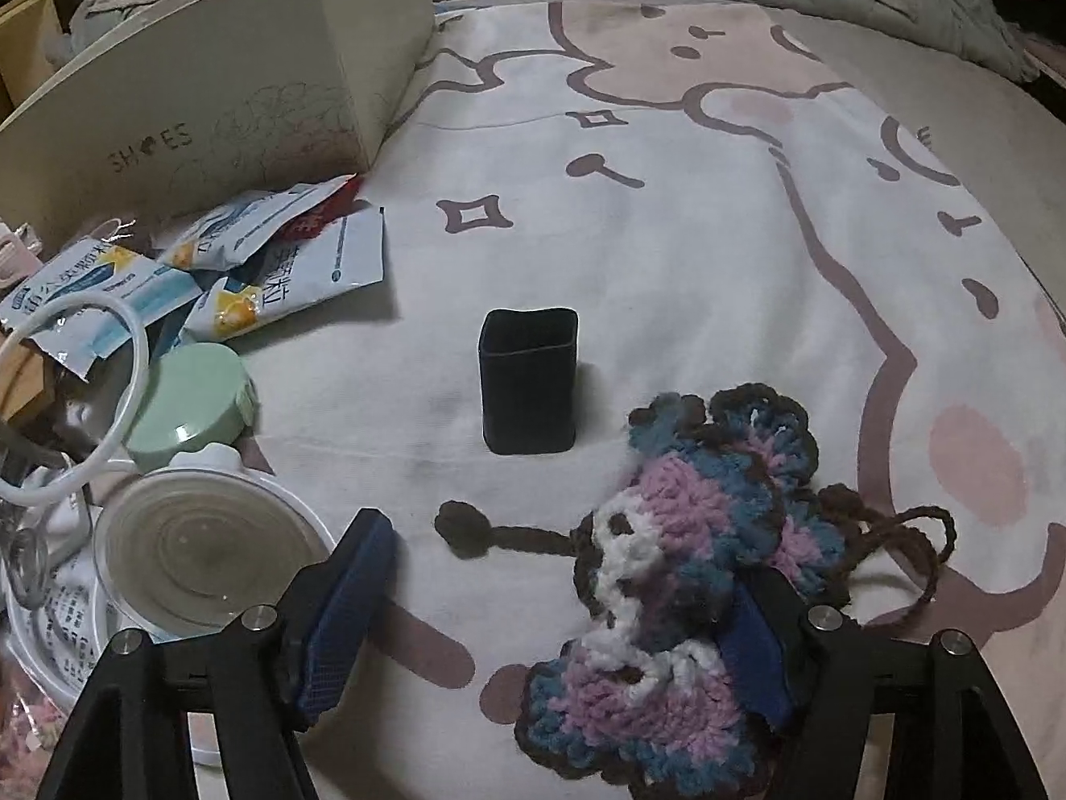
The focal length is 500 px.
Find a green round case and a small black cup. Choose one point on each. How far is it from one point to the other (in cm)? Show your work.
Green round case: pixel (192, 408), depth ≈ 11.9 cm
Small black cup: pixel (528, 391), depth ≈ 11.8 cm
Difference in the image plane ≈ 9.9 cm
Depth difference = 11.9 - 11.8 = 0.1 cm
Straight-line distance = sqrt(difference in the image plane^2 + depth difference^2) = sqrt(9.9^2 + 0.1^2) = 9.9 cm
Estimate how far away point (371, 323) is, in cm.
15.3
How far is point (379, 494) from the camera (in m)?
0.121
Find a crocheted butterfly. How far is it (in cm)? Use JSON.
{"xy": [692, 561], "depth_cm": 8.4}
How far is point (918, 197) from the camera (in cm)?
19.3
